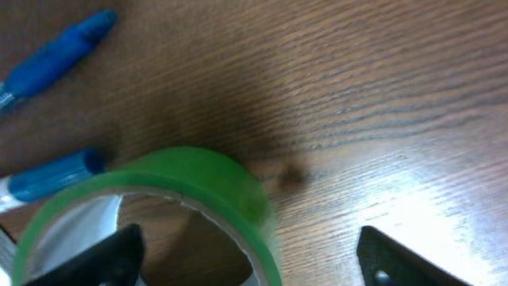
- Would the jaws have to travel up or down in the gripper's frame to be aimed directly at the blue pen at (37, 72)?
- up
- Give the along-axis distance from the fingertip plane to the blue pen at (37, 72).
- approx. 4.3 cm
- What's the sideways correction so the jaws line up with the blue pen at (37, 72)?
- left 9.5 cm
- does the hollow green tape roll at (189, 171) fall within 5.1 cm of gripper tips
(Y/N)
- Y
